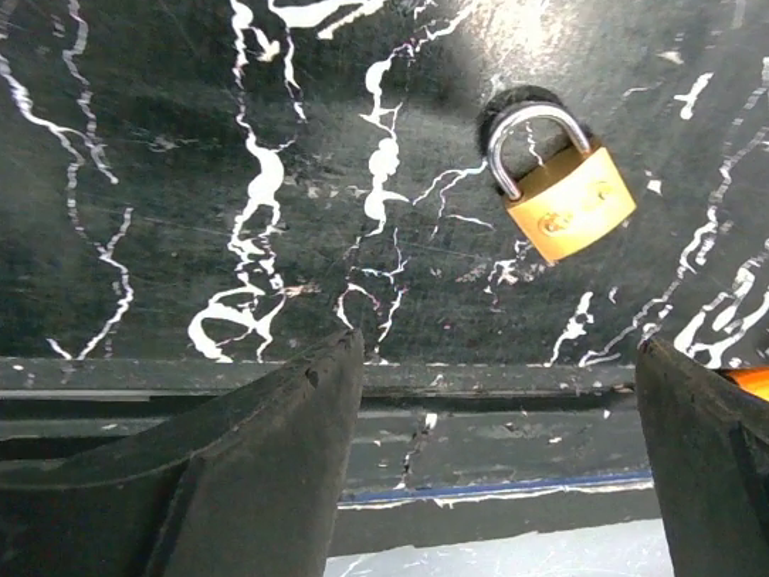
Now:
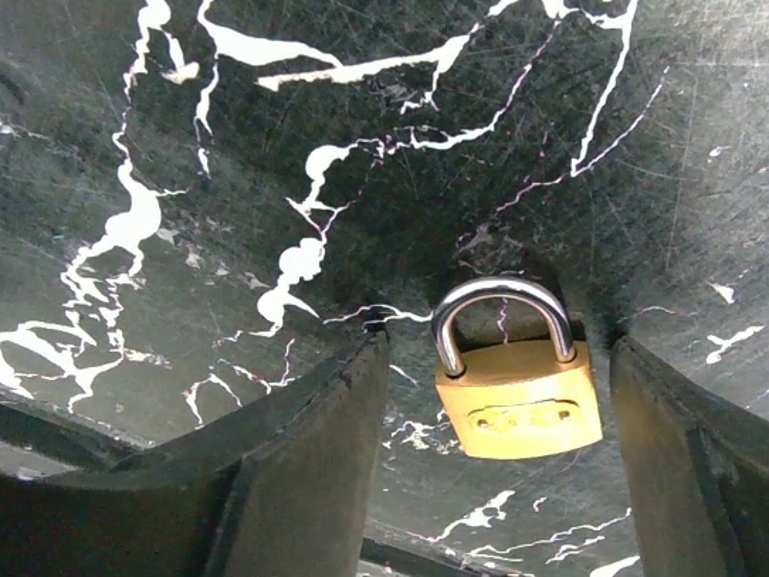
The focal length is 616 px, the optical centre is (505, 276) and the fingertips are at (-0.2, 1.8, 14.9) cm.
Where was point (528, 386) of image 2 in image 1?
[569, 180]
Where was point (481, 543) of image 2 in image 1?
[584, 351]
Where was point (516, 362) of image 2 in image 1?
[555, 170]
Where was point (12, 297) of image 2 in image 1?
[199, 278]
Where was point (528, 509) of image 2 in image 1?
[607, 304]
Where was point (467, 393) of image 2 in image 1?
[531, 205]
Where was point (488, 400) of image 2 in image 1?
[547, 205]
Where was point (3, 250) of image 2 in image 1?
[186, 242]
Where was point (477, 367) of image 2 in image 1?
[529, 188]
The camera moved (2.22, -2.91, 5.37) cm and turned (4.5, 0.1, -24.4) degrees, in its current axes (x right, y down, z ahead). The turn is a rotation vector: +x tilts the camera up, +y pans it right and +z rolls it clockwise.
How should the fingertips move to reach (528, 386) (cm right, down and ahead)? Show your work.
In image 1: (569, 180)
Lens distortion: small
Corrected for the turn = (569, 180) rotated by (-4.5, -0.1, 24.4) degrees = (591, 262)
Shift in y = 262 - 386 = -124 px
Pixels from centre = 262 - 276 = -14 px
Depth = (focal length × move down - pixels from centre × move ahead) / shift = (616 × (-2.91) - (-14) × 5.37) / (-124) = (-1792.56 - (-75.18)) / (-124) = -1717.38 / (-124) = 13.8 cm
Right of the camera = (x - centre x) × depth / focal length = (528 - 505) × 13.8 / 616 = 0.5 cm
Down from the camera = (y - centre y) × depth / focal length = (386 - 276) × 13.8 / 616 = 2.5 cm
Offset = (right, down, depth) - fingertips = (0.5, 2.5, 13.8) - (-0.2, 1.8, 14.9) = (0.7, 0.7, -1.1) cm
Between the fingers? yes
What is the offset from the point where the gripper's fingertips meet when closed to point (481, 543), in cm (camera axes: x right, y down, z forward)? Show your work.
In image 1: (584, 351)
Lens distortion: small
Corrected for the turn = (584, 351) rotated by (-4.5, -0.1, 24.4) degrees = (535, 425)
Shift in y = 425 - 543 = -118 px
Pixels from centre = 425 - 276 = 149 px
Depth = (focal length × move down - pixels from centre × move ahead) / shift = (616 × (-2.91) - 149 × 5.37) / (-118) = (-1792.56 - 800.13) / (-118) = -2592.69 / (-118) = 22.0 cm
Right of the camera = (x - centre x) × depth / focal length = (481 - 505) × 22.0 / 616 = -0.9 cm
Down from the camera = (y - centre y) × depth / focal length = (543 - 276) × 22.0 / 616 = 9.5 cm
Offset = (right, down, depth) - fingertips = (-0.9, 9.5, 22.0) - (-0.2, 1.8, 14.9) = (-0.7, 7.7, 7.1) cm
Between the fingers? no
